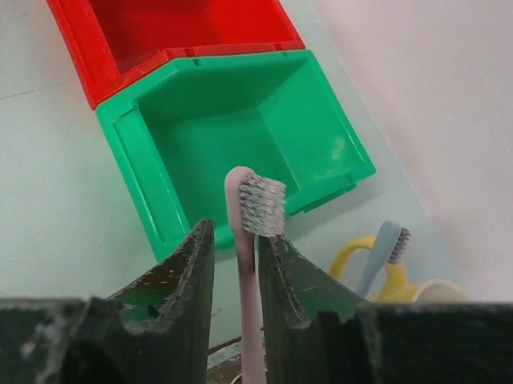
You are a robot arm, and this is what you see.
The gap between the jaw tips and the pink toothbrush seen at (254, 192) is about 1.8cm.
